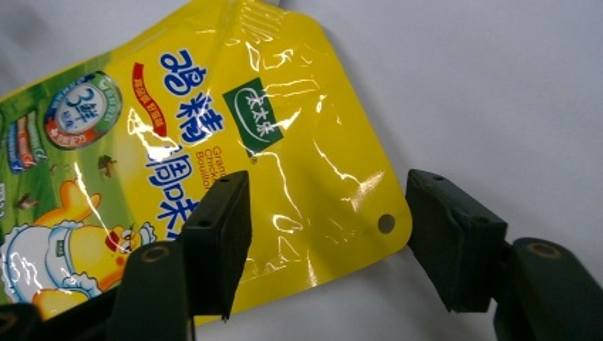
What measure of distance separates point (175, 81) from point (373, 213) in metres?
0.112

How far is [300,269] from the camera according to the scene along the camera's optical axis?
0.118 meters

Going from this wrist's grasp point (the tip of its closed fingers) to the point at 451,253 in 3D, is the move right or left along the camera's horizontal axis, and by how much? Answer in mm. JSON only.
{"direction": "right", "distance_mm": 27}

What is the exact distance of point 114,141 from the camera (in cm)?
14.4

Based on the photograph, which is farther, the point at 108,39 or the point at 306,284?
the point at 108,39

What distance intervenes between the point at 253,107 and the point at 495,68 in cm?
10.1

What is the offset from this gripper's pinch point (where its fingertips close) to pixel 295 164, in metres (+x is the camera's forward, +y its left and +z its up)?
(0.015, 0.011, 0.011)

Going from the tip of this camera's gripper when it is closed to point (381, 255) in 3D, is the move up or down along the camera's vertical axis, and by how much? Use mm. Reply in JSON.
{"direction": "down", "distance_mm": 21}

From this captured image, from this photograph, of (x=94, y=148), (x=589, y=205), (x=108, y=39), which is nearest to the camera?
(x=589, y=205)

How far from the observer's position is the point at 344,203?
0.379 feet

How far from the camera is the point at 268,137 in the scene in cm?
13.4

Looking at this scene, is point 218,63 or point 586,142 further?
point 218,63

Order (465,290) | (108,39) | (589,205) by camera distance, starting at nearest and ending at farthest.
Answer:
1. (465,290)
2. (589,205)
3. (108,39)

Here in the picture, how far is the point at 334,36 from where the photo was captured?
14.4 centimetres

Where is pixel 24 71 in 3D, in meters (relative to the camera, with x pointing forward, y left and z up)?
(0.196, 0.176, 0.064)

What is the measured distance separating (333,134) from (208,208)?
0.201ft

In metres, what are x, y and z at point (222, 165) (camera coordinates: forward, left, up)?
(0.140, 0.035, 0.003)

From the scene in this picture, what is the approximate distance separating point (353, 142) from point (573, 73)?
8.6 centimetres

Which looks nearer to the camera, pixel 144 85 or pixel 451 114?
pixel 451 114

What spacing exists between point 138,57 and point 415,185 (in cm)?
14.3

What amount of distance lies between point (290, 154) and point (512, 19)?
0.105m

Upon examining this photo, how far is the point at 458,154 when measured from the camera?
121mm

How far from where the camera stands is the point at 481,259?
0.068m

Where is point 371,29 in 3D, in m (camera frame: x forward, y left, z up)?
(0.139, -0.032, 0.065)

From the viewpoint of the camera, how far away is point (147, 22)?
17.7cm

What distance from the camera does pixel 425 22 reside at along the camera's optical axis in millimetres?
133

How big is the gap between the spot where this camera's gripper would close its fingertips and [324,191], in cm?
0.8
